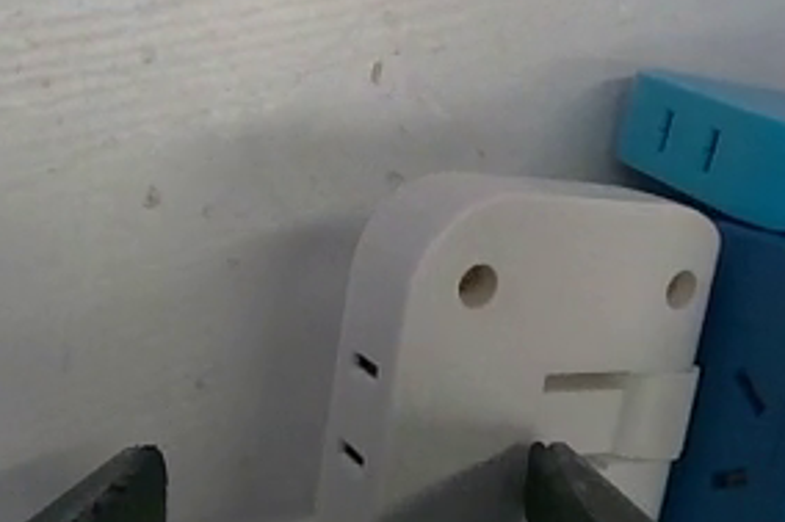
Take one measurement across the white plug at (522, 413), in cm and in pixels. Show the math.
Real span ≈ 5.4 cm
Opposite edges: (331, 384), (681, 438)
Span in pixels = √((681 - 331)² + (438 - 384)²) = 354 px
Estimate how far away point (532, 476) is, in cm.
14.5
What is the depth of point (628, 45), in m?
0.20
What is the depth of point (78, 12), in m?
0.16
